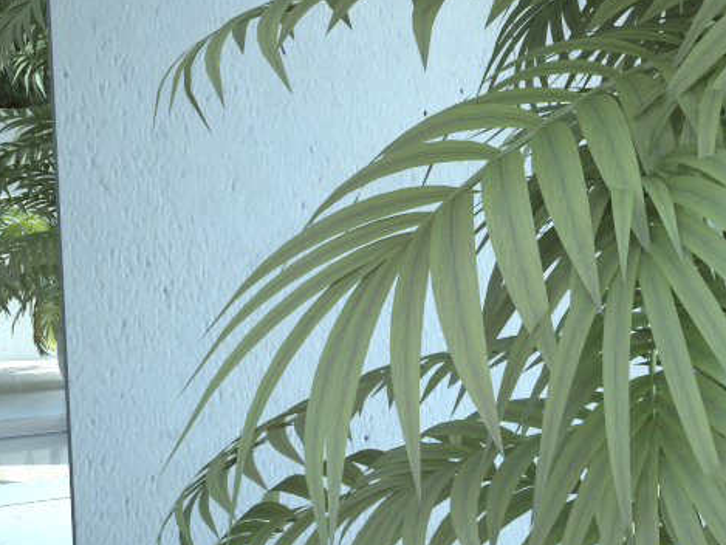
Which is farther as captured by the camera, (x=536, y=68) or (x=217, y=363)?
(x=217, y=363)

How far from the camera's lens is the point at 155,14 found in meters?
1.69

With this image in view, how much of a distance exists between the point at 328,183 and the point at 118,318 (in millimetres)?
320

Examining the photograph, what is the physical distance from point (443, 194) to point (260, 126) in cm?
122

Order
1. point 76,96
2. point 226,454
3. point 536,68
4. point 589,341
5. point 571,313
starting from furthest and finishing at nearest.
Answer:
point 76,96
point 226,454
point 536,68
point 589,341
point 571,313

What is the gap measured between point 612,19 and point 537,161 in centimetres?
42

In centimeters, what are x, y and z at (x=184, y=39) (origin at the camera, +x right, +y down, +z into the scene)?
(-22, -29, 171)

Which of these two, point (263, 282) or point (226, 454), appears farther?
point (263, 282)

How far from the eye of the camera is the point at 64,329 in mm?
1695

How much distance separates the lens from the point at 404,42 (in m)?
1.81

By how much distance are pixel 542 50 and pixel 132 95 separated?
1122 millimetres

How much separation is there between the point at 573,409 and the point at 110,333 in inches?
48.8

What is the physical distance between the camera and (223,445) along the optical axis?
1762mm

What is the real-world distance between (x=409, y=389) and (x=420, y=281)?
0.05 m

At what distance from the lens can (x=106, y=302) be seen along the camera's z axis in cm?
170

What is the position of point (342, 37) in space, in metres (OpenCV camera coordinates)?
(-0.03, -0.31, 1.78)

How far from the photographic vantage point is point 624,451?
48 cm

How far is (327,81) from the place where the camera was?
178cm

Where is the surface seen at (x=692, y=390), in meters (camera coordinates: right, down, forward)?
(0.11, 0.04, 0.48)

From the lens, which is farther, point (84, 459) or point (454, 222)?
point (84, 459)

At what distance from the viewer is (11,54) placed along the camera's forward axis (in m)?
1.65

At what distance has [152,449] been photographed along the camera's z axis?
1730 millimetres

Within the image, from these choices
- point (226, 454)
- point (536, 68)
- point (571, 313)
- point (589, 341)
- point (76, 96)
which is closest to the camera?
point (571, 313)
